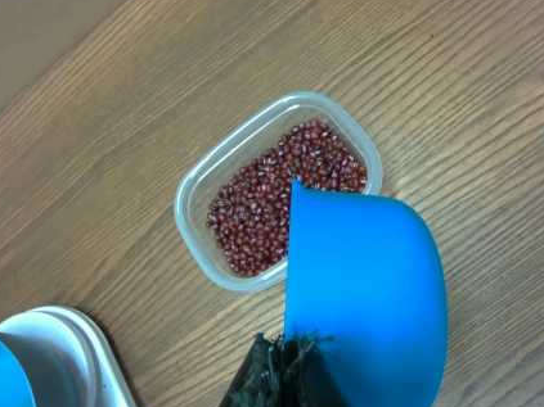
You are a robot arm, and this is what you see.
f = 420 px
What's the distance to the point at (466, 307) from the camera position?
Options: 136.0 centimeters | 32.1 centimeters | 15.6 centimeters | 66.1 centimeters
32.1 centimeters
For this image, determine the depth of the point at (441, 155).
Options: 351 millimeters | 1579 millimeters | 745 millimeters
351 millimeters
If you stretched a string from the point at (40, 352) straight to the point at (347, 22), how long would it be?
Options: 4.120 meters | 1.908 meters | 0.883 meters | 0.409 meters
0.409 meters
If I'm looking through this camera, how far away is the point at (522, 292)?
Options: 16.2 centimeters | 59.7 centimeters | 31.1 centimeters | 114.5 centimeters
31.1 centimeters
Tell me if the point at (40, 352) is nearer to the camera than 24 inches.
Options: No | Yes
Yes
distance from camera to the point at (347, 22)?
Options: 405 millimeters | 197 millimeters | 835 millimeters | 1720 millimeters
405 millimeters
